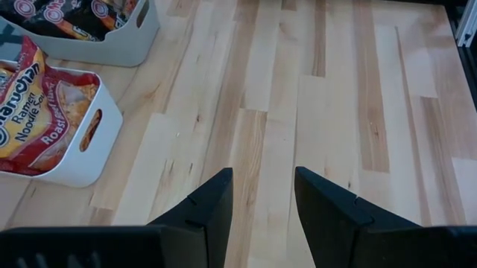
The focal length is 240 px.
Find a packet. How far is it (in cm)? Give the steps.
Pixel: (47, 95)
Edge pixels: (7, 171), (57, 70)
Size in the image = sqrt((57 - 7)^2 + (171 - 70)^2) = 113 px
True size: about 12.7 cm
Depth = focal length * true size / size in the image = 240 * 12.7 / 113 = 27.0 cm
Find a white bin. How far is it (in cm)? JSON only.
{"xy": [77, 171], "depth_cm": 28.8}
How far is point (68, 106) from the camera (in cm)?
29.1
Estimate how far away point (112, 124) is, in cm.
34.3
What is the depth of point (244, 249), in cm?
29.1
